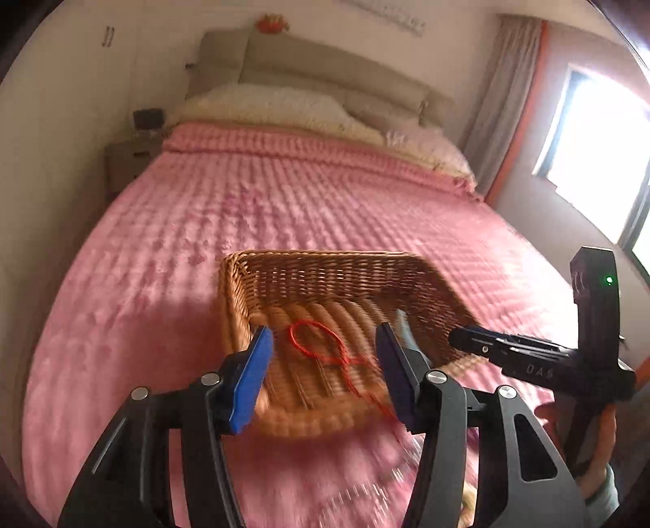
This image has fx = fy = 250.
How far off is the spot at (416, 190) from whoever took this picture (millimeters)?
918 mm
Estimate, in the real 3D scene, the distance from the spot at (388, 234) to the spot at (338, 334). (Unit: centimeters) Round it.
32 cm
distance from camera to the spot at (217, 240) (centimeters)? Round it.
36 cm
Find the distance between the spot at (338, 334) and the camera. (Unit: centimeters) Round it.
27 cm
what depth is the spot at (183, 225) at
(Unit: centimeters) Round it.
36 cm
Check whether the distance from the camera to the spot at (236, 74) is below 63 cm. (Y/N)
N
